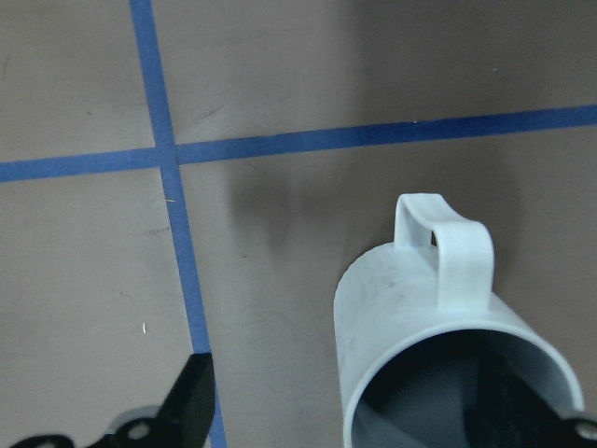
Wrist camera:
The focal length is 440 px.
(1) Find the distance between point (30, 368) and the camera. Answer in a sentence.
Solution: It's roughly 25.5 cm from the lens.
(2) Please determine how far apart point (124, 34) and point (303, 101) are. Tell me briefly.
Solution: About 8.7 cm, straight-line.
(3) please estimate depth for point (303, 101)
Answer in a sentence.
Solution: The depth is 20.9 cm.
